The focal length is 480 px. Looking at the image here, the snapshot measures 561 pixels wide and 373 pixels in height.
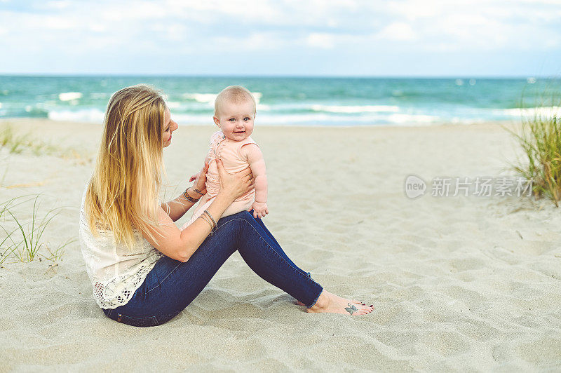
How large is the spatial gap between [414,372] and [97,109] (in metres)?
21.1

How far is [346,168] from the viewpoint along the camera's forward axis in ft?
24.0

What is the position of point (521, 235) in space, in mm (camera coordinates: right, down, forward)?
(2073, 419, 4098)

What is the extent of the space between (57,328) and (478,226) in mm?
3612

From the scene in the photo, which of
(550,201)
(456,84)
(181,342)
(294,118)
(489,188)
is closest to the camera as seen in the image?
(181,342)

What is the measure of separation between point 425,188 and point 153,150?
14.6 feet

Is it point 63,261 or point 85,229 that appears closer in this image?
point 85,229

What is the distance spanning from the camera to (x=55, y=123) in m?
15.4

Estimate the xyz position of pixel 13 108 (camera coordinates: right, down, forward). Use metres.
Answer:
(-12.03, -3.53, 21.47)

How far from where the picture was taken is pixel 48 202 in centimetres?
468

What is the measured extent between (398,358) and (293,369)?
50 cm

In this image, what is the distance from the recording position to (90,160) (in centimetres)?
714

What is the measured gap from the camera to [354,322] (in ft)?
8.64

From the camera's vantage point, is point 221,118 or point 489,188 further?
point 489,188

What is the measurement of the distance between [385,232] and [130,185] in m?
2.74

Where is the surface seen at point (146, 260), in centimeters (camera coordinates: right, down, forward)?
(-70, 39, 250)

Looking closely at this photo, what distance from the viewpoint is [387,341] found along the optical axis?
7.88ft

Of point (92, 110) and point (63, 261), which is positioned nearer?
point (63, 261)

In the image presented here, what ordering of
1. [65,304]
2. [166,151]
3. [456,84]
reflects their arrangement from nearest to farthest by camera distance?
[65,304] → [166,151] → [456,84]

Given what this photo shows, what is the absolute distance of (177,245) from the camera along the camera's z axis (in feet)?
7.59

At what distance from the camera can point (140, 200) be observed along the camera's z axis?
2.24 metres

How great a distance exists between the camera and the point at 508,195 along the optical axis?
4.98 metres

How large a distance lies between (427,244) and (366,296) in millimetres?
1208
